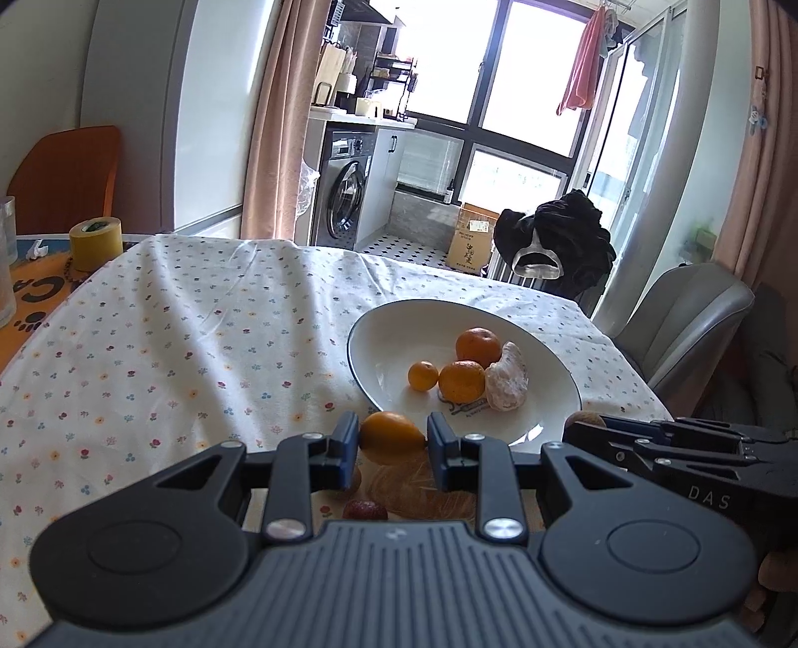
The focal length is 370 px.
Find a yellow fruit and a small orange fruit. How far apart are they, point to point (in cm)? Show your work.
Yellow fruit: at (422, 377), depth ≈ 30.4 cm
Small orange fruit: at (461, 381), depth ≈ 29.2 cm
Difference across the image ≈ 3.1 cm
Depth difference = 30.4 - 29.2 = 1.2 cm
Straight-line distance = √(difference across the image² + depth difference²) = √(3.1² + 1.2²) = 3.3 cm
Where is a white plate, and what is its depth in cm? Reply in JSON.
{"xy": [400, 334], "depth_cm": 34.9}
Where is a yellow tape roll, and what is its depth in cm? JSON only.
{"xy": [95, 242], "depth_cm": 34.9}
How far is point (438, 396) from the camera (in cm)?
31.2
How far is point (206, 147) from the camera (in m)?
0.849
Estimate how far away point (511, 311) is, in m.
0.500
